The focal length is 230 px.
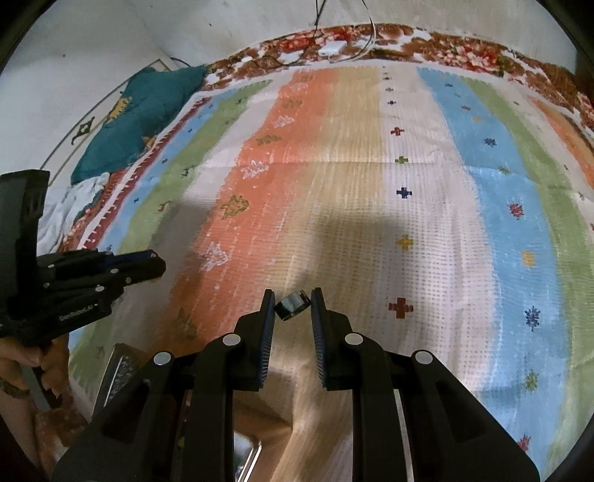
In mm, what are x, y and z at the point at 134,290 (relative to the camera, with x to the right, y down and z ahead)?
(-207, 61, 236)

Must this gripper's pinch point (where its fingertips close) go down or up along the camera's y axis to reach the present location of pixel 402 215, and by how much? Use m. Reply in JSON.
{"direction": "up", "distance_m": 0.062}

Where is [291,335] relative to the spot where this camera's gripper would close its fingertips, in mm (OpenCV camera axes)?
(-4, 36, 39)

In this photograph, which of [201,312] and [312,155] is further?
[312,155]

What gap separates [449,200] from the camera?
18.8cm

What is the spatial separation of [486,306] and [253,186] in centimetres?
27.9

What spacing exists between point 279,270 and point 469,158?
0.851 ft

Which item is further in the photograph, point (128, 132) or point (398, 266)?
point (128, 132)

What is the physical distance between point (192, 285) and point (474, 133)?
16.39 inches

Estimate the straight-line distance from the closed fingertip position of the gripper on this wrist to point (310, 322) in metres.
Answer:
0.050

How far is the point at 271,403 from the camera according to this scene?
142 millimetres

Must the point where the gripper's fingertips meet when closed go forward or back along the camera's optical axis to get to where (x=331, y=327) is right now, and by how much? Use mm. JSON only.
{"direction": "back", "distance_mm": 42}

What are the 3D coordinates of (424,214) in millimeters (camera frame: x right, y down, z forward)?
(120, -26, 189)

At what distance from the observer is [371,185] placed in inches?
8.87

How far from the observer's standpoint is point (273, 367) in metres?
0.158

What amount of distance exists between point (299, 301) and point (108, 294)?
0.407 ft

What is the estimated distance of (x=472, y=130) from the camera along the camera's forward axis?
0.228 metres

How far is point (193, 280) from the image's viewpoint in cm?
22.3

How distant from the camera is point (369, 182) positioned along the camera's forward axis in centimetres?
22.8

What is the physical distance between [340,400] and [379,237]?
0.138 meters

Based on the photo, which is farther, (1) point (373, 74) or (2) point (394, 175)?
(1) point (373, 74)

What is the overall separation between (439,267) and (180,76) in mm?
1009

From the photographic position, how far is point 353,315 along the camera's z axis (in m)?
0.164

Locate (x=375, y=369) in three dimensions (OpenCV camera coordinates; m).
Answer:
(0.025, 0.040, 0.061)

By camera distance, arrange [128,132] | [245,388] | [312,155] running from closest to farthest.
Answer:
[245,388] → [312,155] → [128,132]

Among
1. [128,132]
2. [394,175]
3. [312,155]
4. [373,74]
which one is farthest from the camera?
[128,132]

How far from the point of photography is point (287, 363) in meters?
0.158
